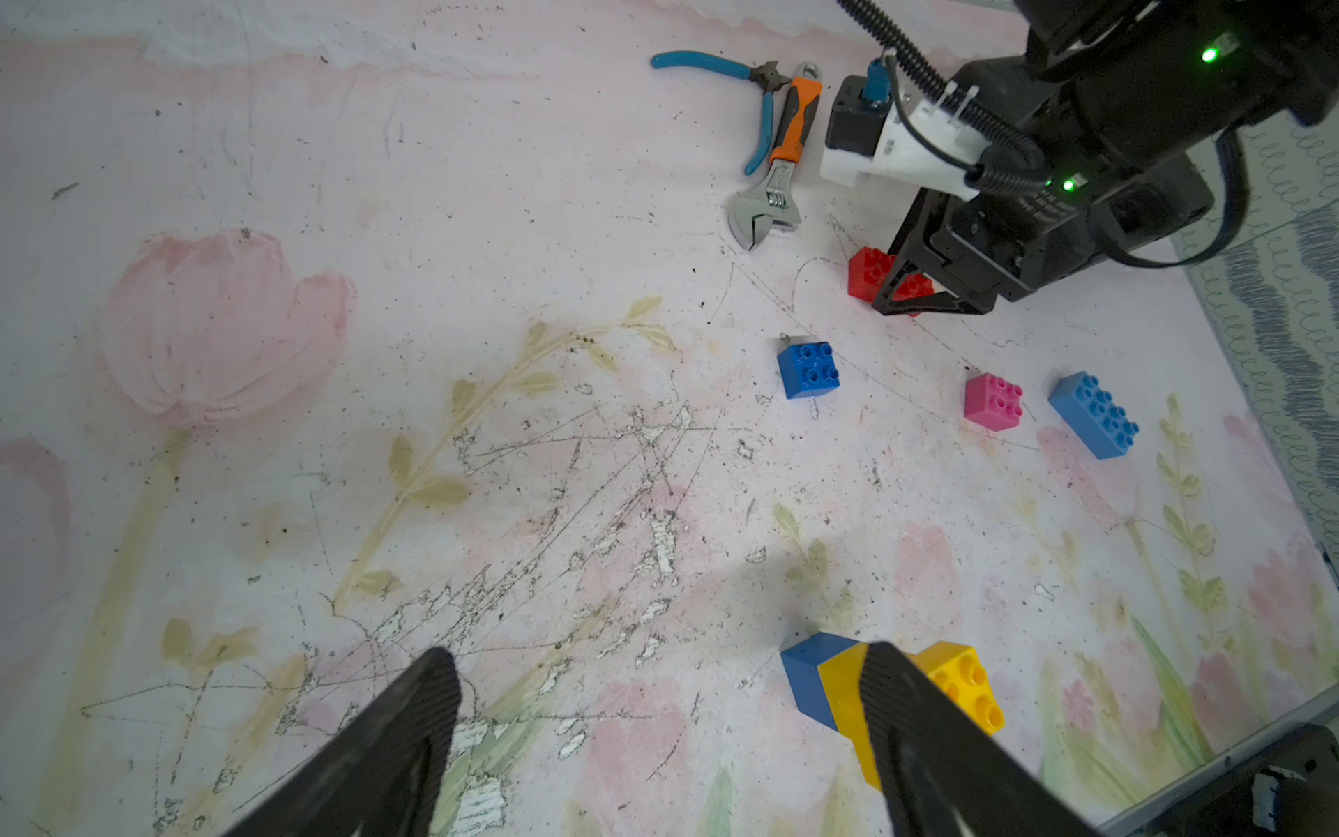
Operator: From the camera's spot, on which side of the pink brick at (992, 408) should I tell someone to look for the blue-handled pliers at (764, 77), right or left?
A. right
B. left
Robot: B
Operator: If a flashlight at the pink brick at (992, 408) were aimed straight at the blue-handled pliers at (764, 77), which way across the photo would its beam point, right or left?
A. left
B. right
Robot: A
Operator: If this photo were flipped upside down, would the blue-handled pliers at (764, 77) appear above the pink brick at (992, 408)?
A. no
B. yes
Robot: A
